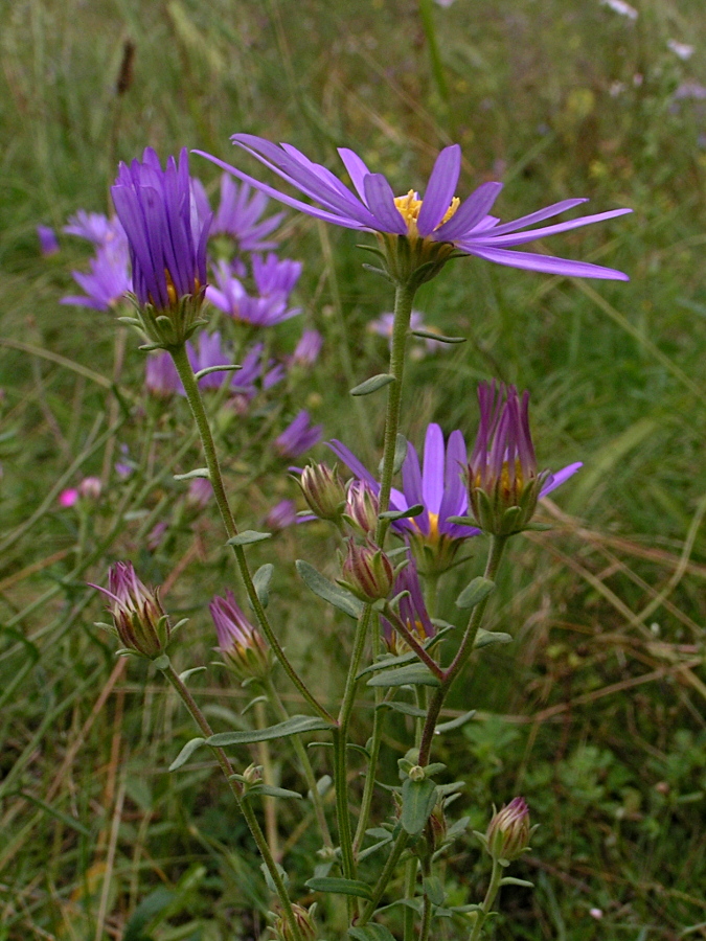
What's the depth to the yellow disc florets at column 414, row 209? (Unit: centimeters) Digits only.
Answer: 14.9
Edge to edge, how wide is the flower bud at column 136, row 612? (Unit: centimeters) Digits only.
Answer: 0.5
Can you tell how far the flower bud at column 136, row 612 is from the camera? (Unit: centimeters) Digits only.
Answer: 13.9
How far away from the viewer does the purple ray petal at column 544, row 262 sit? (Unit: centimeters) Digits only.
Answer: 13.2
